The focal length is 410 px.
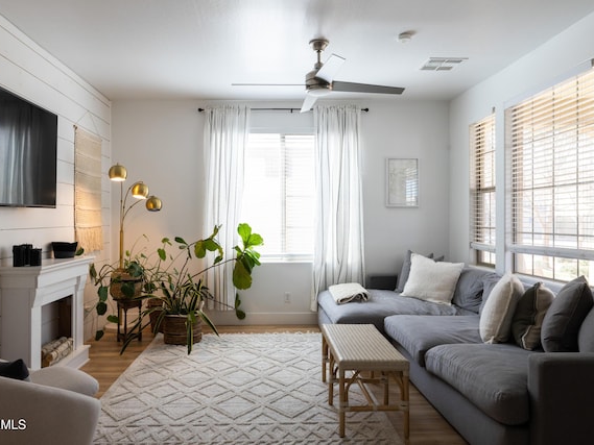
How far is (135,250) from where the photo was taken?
4.93 metres

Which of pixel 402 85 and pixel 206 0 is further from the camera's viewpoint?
pixel 402 85

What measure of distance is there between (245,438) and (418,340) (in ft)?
4.52

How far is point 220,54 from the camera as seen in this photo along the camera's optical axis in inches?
141

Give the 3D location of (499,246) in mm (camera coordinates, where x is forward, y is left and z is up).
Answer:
(3986, -1948, -232)

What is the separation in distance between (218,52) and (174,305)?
2546 millimetres

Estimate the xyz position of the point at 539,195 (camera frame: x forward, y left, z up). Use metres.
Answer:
(3.47, -2.02, 0.23)

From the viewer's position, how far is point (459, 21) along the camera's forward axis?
3018 millimetres

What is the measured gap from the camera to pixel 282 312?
16.4 feet

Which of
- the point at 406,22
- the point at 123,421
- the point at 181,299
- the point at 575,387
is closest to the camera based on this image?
the point at 575,387

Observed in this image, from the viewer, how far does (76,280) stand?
11.4 feet

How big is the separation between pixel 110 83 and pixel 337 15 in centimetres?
270

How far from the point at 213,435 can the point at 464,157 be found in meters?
3.95

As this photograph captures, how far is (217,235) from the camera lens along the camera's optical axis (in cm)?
486

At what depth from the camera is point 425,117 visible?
16.9 ft

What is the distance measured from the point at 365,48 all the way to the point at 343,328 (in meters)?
2.34

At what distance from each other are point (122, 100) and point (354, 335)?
157 inches

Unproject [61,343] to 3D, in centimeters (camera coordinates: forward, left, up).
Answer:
(334, 197, -101)

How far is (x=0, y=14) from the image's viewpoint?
110 inches

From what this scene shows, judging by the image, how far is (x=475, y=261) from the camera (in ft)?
15.1

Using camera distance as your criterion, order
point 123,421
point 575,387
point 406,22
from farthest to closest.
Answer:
point 406,22
point 123,421
point 575,387

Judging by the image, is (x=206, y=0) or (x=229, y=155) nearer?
(x=206, y=0)

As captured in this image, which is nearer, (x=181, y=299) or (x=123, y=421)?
(x=123, y=421)
